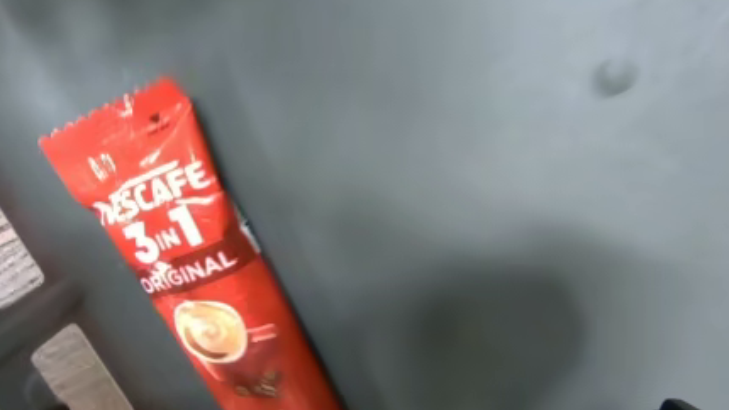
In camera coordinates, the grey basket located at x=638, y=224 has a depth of 4.6 inches.
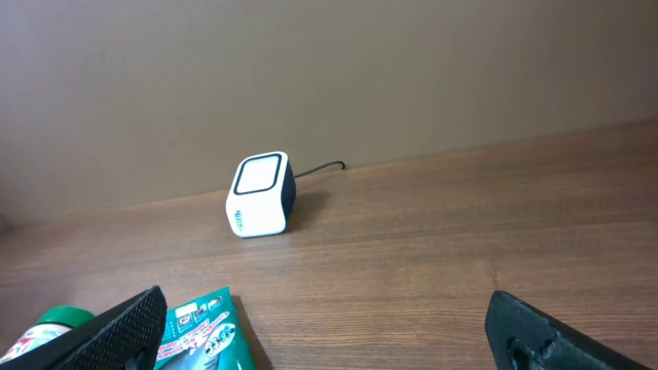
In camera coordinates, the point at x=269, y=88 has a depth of 23.1 inches.
